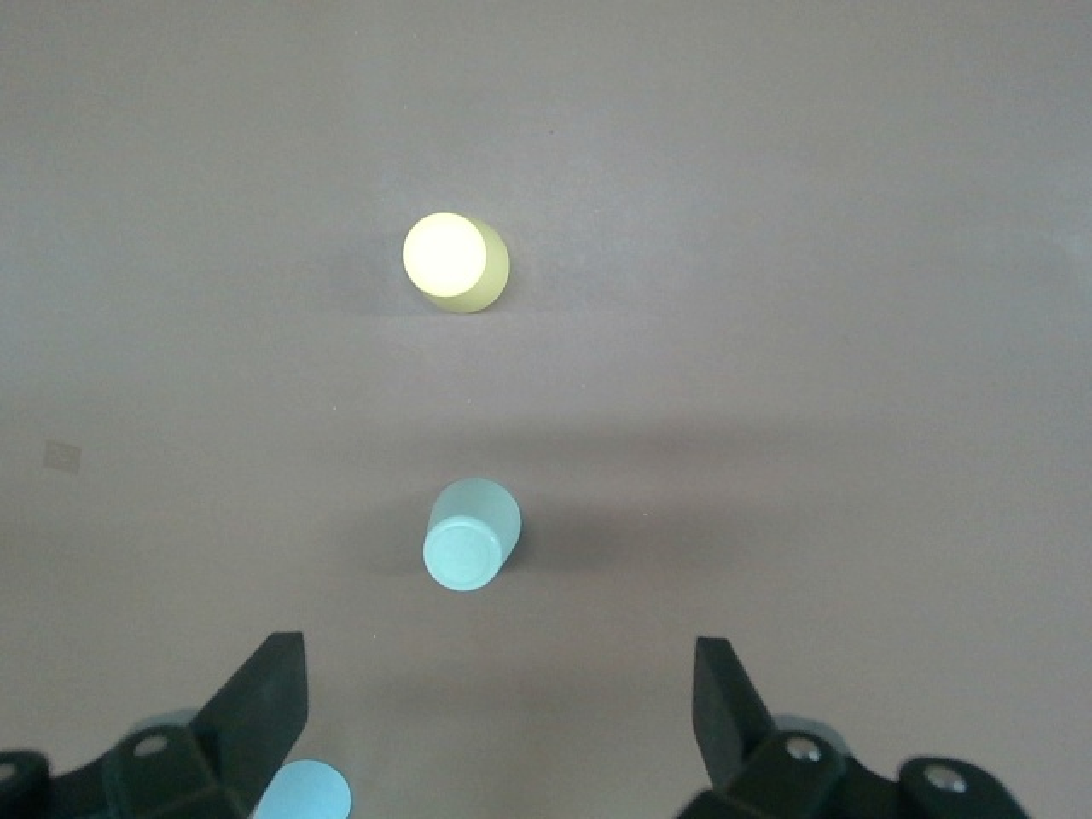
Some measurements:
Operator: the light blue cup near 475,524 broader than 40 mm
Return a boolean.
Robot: true
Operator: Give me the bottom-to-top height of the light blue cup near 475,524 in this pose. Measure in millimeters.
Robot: Its top is 81 mm up.
